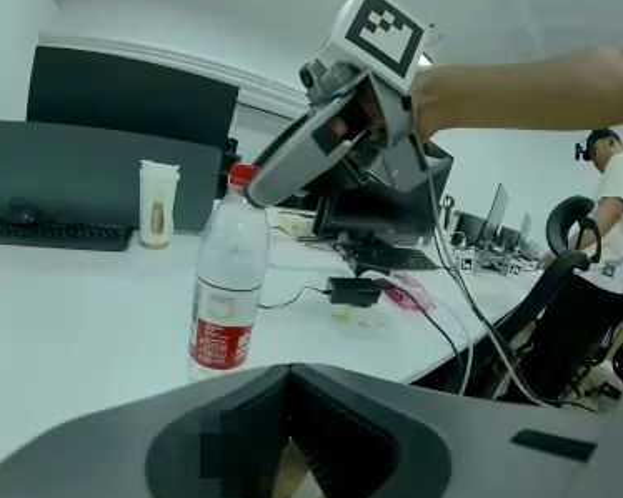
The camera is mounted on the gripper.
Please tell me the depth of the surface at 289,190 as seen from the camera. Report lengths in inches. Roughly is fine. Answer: 7 in
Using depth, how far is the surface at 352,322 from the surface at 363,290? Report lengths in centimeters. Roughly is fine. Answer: 6 cm
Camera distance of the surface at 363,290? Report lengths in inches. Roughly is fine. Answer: 17 in
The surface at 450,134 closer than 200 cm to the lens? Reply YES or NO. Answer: NO
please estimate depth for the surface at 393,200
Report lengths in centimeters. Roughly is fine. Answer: 85 cm
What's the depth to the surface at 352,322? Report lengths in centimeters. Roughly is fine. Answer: 45 cm
